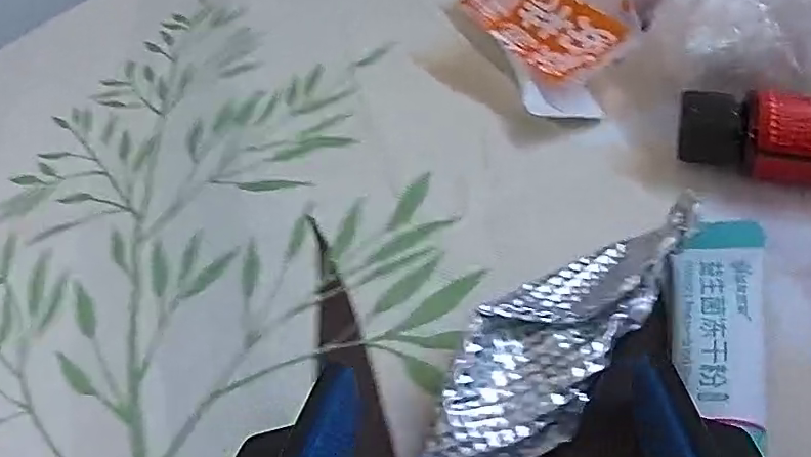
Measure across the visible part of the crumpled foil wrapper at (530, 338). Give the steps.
Real size ≈ 2.8 cm
Edges: (479, 306), (591, 377)
Size in pixels = sqrt((591 - 479)^2 + (377 - 306)^2) = 133 px
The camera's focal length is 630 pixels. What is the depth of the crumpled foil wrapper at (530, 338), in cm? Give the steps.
Depth = focal length * real size / size in pixels = 630 * 2.8 / 133 = 13.3 cm
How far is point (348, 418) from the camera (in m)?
0.11
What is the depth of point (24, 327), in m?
0.16
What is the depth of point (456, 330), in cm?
14.3
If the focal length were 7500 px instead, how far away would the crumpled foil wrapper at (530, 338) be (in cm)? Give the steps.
Depth = focal length * real size / size in pixels = 7500 * 2.8 / 133 = 157.9 cm
